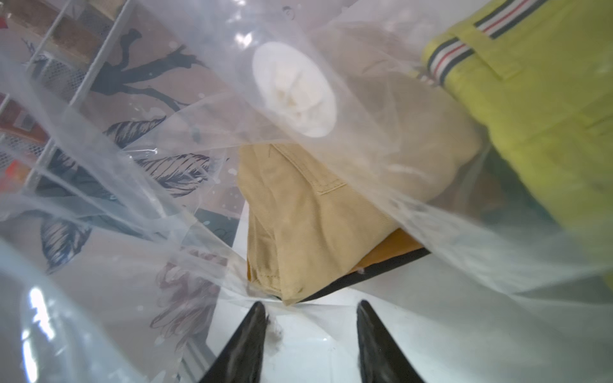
Of point (524, 143) and point (65, 261), the one sitting further away is point (65, 261).
The camera is separated from point (497, 329) by 168 millimetres.
Relative to the camera, point (362, 251) sits at a depth of 187 millimetres.
The image puts point (400, 344) at a depth of 210 millimetres.
In this image, the depth of point (198, 69) is roughly 545 millimetres.
